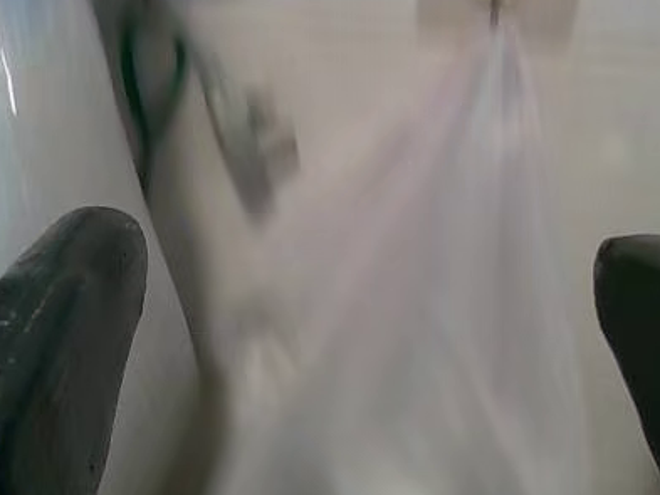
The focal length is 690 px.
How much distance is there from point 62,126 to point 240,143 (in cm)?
18.1

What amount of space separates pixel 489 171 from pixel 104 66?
0.668ft

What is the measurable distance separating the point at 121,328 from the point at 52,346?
23 mm

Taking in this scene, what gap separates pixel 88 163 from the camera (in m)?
0.26

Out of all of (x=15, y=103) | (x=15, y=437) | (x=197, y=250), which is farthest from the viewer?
(x=197, y=250)

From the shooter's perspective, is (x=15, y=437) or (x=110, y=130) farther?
(x=110, y=130)

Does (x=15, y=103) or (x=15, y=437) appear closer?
(x=15, y=437)

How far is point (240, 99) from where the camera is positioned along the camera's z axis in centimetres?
39.9

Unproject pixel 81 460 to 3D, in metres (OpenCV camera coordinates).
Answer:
(-0.027, 0.023, 0.074)

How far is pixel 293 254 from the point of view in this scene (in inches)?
16.09

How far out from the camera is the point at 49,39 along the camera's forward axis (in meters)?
0.22

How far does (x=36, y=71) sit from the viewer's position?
0.707ft

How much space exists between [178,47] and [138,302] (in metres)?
0.32

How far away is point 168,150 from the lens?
1.389 ft

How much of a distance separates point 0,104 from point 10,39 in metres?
0.02

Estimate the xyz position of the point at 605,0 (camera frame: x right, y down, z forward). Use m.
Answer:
(0.149, -0.134, 0.361)

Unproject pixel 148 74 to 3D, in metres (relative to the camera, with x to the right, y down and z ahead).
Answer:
(-0.110, -0.105, 0.402)

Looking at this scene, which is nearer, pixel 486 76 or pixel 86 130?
pixel 86 130

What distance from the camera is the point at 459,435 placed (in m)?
0.39

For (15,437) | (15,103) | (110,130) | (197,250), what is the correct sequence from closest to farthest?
(15,437) → (15,103) → (110,130) → (197,250)

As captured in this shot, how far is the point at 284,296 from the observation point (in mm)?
421

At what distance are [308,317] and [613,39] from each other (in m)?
0.23

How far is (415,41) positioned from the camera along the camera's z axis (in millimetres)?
370
